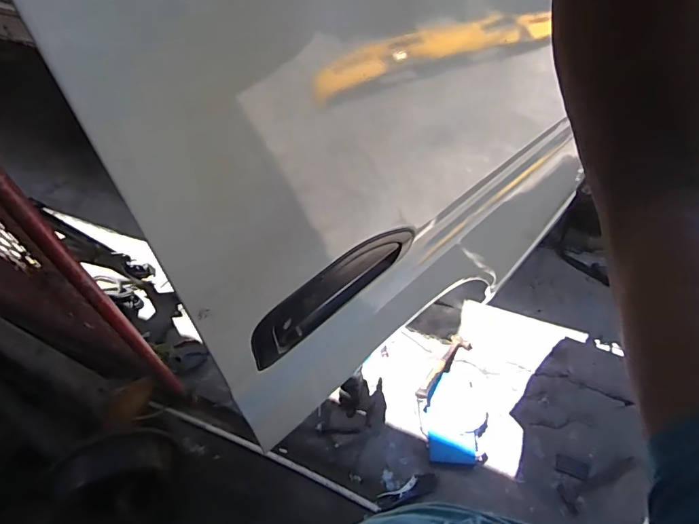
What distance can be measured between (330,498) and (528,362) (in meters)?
0.813

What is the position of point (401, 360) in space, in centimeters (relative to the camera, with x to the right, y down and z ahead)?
(19.0, 35.6, 162.9)

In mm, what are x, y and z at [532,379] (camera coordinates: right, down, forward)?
(632, 406, 1554)

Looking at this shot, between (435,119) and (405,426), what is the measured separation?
1475 mm

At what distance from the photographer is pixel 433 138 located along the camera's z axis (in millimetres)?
2292

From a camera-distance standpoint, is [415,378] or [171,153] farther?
[415,378]

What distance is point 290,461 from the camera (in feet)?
4.542

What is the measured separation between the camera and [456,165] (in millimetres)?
2254

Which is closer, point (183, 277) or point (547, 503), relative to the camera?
point (183, 277)

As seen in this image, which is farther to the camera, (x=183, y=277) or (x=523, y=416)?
(x=523, y=416)

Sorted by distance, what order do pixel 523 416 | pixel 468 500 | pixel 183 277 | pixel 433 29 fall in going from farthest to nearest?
pixel 433 29, pixel 523 416, pixel 468 500, pixel 183 277

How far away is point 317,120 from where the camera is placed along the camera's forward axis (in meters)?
2.022

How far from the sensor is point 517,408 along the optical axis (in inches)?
58.28

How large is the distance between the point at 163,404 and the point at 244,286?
4.226 ft

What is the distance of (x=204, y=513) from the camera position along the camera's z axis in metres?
1.249

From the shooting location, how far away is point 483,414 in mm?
1467

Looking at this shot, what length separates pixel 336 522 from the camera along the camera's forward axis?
1.271 metres

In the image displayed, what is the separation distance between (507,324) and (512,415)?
354mm

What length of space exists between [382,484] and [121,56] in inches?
55.66

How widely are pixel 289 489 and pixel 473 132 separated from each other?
1.731 metres

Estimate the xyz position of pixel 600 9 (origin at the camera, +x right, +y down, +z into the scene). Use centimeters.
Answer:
(12.7, -12.7, 22.7)

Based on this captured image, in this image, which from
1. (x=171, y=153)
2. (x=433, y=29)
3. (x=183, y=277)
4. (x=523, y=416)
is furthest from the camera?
(x=433, y=29)

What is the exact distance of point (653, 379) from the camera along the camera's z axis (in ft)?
0.791
